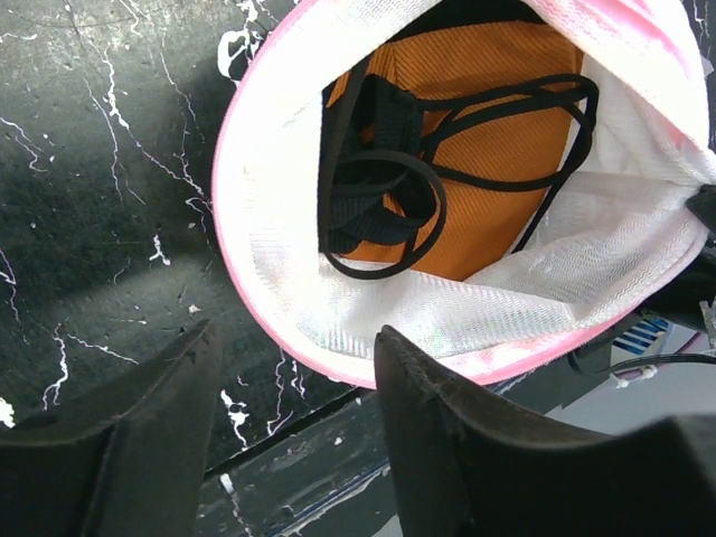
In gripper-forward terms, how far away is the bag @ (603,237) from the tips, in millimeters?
47mm.

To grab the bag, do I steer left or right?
Right.

